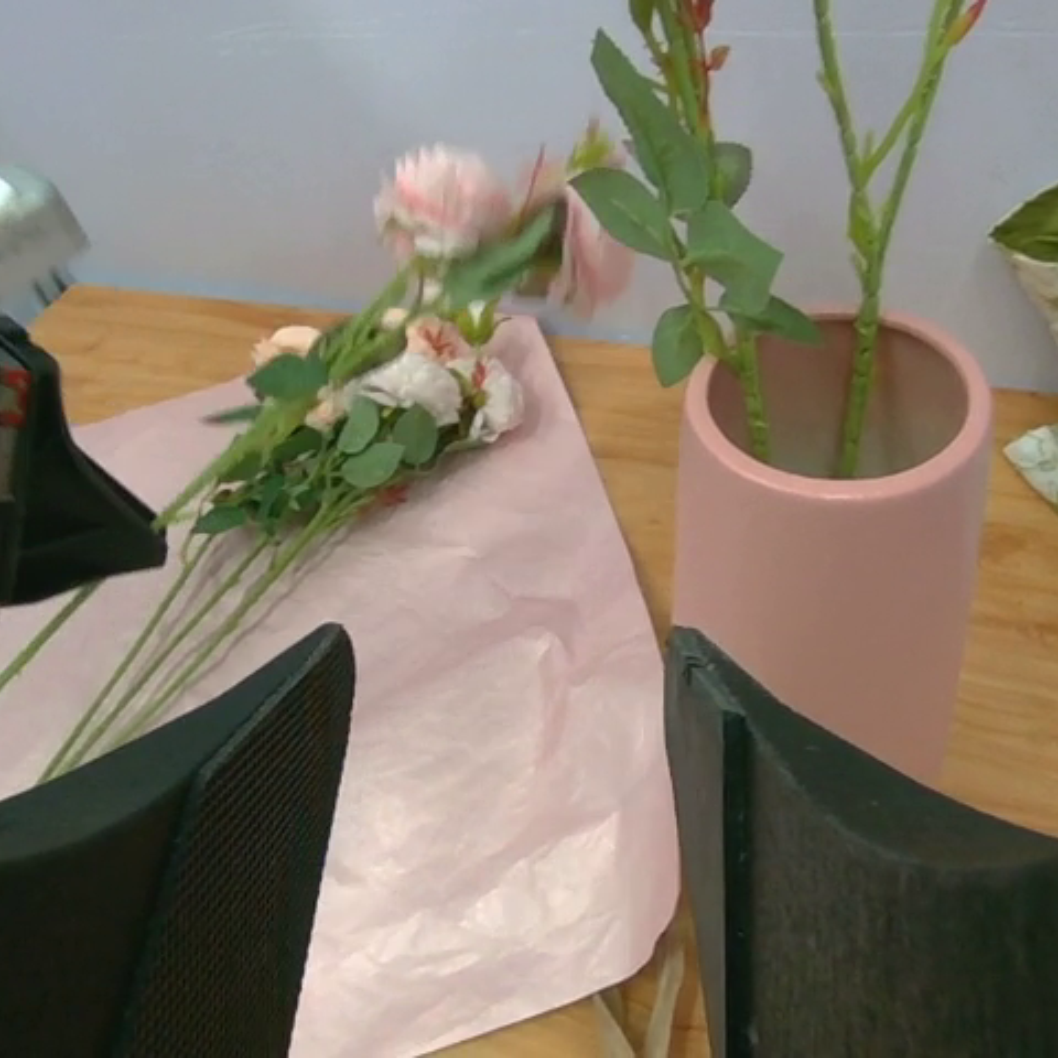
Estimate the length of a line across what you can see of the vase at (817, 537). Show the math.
Physical span ≈ 9.0 cm
Endpoints: (677, 521), (977, 556)
Span in the image = sqrt((977 - 677)^2 + (556 - 521)^2) = 302 px
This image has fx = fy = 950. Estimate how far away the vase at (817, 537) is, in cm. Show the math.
Distance from the camera = focal length * physical span / span in the image = 950 * 9.0 / 302 = 28.3 cm
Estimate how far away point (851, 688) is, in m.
0.306
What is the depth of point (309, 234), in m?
0.784
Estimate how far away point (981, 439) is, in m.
0.262
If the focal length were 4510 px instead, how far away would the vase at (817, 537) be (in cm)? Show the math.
Distance from the camera = focal length * physical span / span in the image = 4510 * 9.0 / 302 = 134.4 cm
